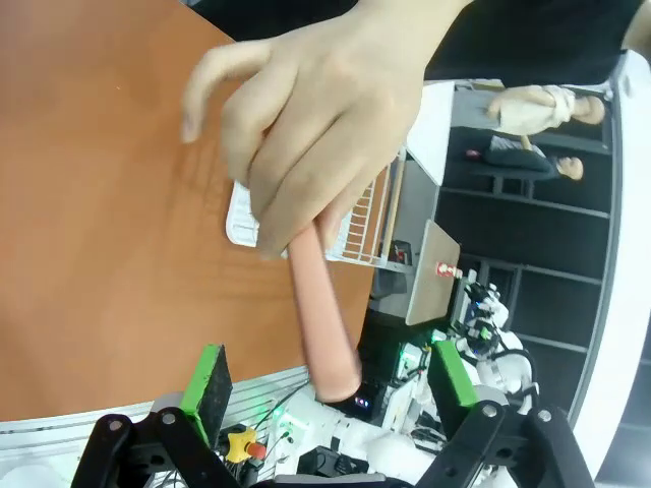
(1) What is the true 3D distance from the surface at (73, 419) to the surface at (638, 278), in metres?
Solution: 4.81 meters.
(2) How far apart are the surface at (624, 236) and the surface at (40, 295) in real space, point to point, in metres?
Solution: 4.76 meters.
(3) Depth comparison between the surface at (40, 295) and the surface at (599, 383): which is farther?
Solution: The surface at (599, 383).
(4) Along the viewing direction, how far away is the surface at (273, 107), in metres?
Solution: 0.18 meters.
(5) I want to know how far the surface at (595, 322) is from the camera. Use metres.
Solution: 3.56 meters.
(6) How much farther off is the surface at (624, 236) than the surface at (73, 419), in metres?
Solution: 2.79 meters.
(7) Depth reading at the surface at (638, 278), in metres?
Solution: 3.12 meters.
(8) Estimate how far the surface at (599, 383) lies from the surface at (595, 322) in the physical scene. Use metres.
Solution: 0.75 meters.
